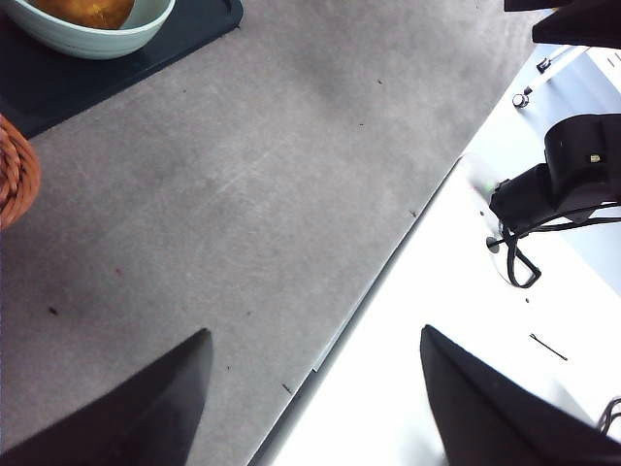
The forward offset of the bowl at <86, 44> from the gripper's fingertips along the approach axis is 8 inches.
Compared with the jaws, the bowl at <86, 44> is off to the left.
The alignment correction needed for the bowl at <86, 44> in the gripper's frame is 6 inches to the left and 3 inches up.
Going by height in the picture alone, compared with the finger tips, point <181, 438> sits lower.
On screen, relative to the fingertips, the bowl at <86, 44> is higher.
